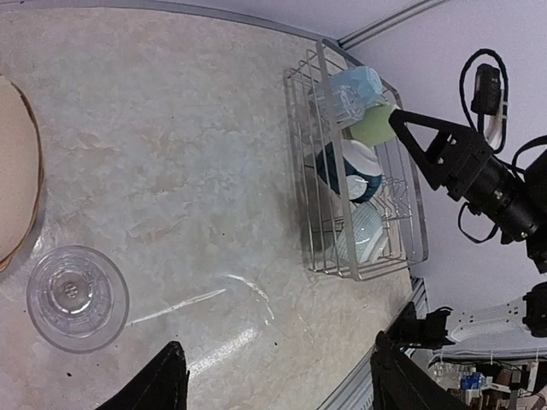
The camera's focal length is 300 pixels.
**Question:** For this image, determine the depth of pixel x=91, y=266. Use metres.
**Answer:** 0.270

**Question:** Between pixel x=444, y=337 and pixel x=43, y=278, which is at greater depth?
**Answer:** pixel x=444, y=337

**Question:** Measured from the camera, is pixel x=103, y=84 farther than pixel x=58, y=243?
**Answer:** Yes

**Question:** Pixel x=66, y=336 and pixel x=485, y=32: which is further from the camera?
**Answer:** pixel x=485, y=32

